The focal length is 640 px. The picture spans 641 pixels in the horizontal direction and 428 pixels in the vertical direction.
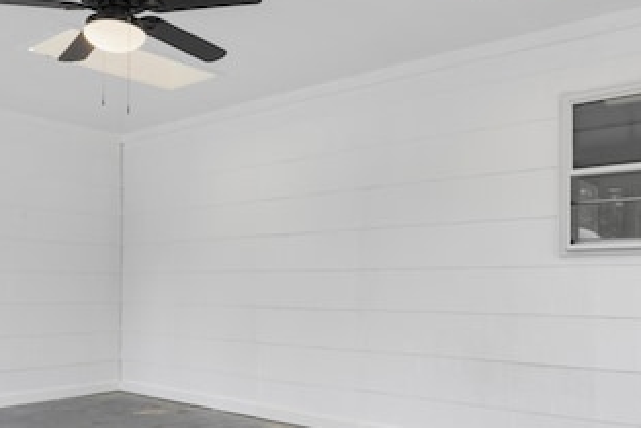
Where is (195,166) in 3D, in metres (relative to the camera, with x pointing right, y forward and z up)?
(-1.14, 5.81, 0.41)

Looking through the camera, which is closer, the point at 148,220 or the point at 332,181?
the point at 332,181

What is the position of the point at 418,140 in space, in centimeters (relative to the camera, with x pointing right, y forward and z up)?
(65, 452, 48)

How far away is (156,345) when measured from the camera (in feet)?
19.5

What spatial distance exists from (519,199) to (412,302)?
3.17ft

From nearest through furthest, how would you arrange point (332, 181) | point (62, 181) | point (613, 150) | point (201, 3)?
point (201, 3), point (613, 150), point (332, 181), point (62, 181)

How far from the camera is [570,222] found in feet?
12.7

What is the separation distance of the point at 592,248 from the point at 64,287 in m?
4.47

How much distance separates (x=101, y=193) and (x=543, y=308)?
425cm

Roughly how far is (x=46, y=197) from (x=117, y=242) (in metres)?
0.86

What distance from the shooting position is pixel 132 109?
555 centimetres

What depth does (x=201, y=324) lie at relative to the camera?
5595mm

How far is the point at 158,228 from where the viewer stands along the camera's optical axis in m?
6.04

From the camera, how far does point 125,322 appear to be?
6218 millimetres

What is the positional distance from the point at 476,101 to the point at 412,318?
4.83 ft

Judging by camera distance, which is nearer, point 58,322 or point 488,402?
point 488,402

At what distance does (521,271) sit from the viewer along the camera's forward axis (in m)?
4.00

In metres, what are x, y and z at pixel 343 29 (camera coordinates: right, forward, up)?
(0.12, 3.99, 1.08)

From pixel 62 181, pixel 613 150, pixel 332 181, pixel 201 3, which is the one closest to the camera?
pixel 201 3

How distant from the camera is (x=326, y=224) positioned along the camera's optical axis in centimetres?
492

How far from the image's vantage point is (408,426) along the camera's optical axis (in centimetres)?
432

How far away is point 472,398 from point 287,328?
5.18ft

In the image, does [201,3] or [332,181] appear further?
[332,181]
